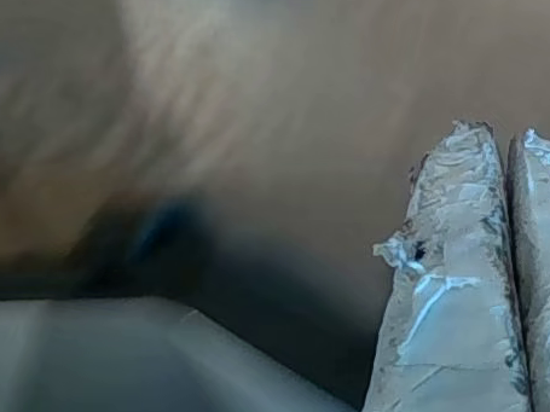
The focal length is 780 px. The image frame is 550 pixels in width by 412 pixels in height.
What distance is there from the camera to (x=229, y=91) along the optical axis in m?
0.642

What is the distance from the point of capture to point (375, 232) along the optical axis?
63.4 centimetres

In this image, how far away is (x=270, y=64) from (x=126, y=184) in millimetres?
169

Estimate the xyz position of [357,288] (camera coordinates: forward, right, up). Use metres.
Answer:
(0.654, 0.070, -0.069)

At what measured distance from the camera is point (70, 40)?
2.220 ft

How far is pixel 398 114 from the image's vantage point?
0.599 metres

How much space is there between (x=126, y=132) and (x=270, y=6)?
0.167 metres

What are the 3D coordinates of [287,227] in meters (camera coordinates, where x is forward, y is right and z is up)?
(0.660, 0.012, -0.018)

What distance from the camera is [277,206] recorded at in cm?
65.7

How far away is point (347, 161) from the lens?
0.625 meters

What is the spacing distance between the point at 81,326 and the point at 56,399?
5.5 centimetres

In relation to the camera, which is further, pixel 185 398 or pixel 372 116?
pixel 372 116

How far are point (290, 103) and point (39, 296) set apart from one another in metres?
0.251

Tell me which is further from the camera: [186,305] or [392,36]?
[392,36]

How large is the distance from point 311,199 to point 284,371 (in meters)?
0.229

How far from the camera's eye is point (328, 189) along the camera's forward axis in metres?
0.637

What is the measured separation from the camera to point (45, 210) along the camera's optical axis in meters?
0.735

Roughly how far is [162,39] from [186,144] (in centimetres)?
8.6

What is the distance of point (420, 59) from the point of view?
0.581 metres

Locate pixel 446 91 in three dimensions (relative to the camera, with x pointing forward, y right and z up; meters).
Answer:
(0.580, 0.130, 0.088)
